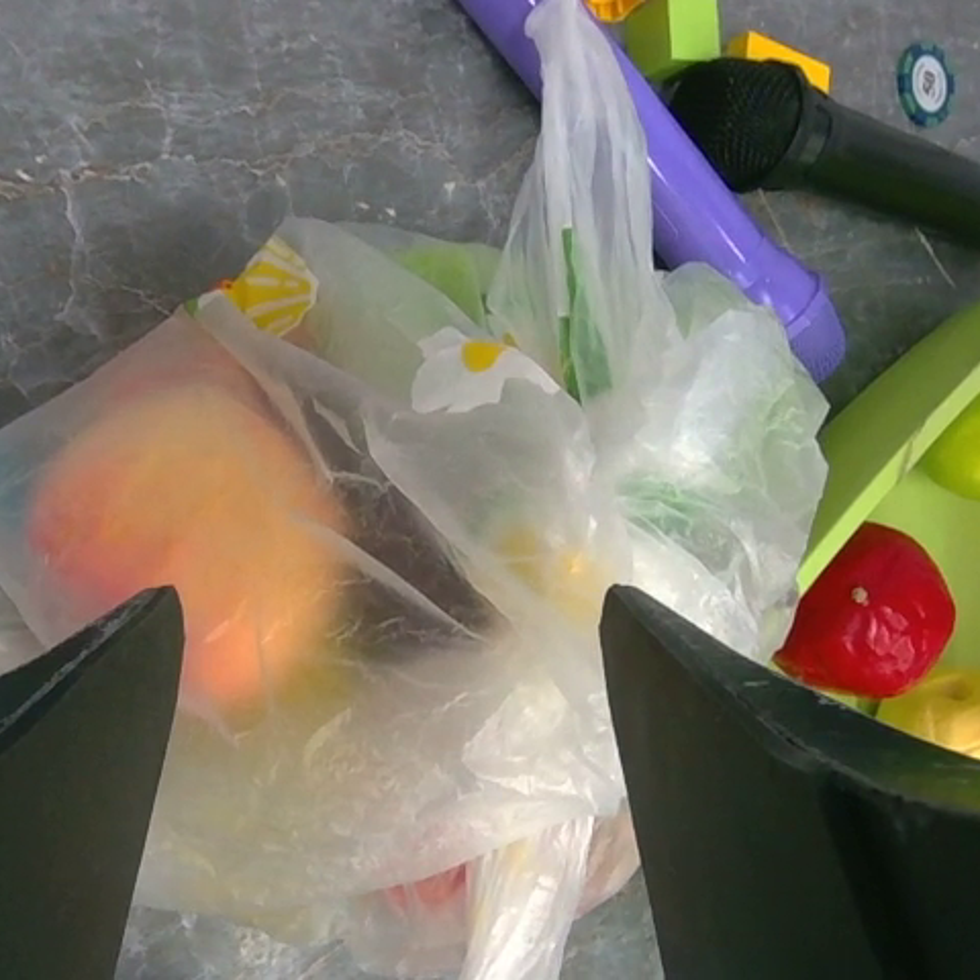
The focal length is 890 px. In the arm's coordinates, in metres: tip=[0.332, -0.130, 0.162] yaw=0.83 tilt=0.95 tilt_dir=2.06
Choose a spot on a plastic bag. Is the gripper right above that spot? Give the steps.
Plastic bag: at (433, 433)
Where the gripper would land: (317, 583)
Offset right in the image ~ 0.021 m
Offset up in the image ~ 0.030 m
Image right, in the arm's axes = (cos(yaw), sin(yaw)) = (cos(0.83), sin(0.83)) = (0.675, 0.738)
Image up, in the arm's axes = (-sin(yaw), cos(yaw)) = (-0.738, 0.675)
Move = offset right * image right + offset up * image up = 0.021 * (0.675, 0.738) + 0.030 * (-0.738, 0.675) = (-0.008, 0.036) m
Goal = tip + move = (0.332, -0.130) + (-0.008, 0.036) = (0.324, -0.094) m
Distance to move = sqrt((-0.008)**2 + 0.036**2) = 0.037 m
Lined up (within 0.02 m)? 0.037 >= 0.02, so no
